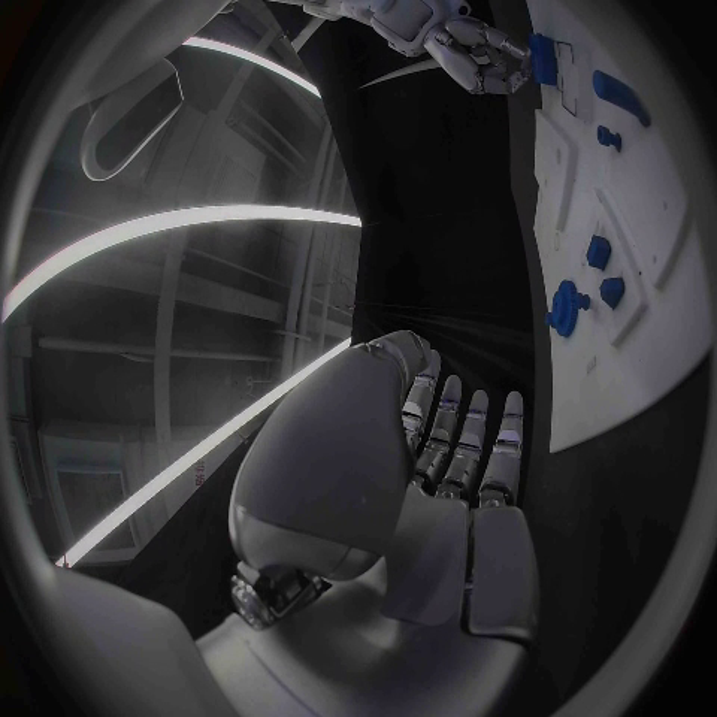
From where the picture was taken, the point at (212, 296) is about 1918 millimetres away.
